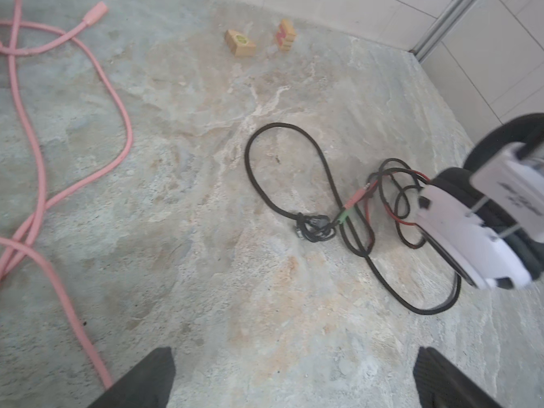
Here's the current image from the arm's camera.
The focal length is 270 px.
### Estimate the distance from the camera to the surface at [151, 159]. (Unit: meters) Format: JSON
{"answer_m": 0.25}

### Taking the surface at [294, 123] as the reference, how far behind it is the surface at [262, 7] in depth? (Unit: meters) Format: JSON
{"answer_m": 0.14}

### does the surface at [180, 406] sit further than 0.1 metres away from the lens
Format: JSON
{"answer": true}

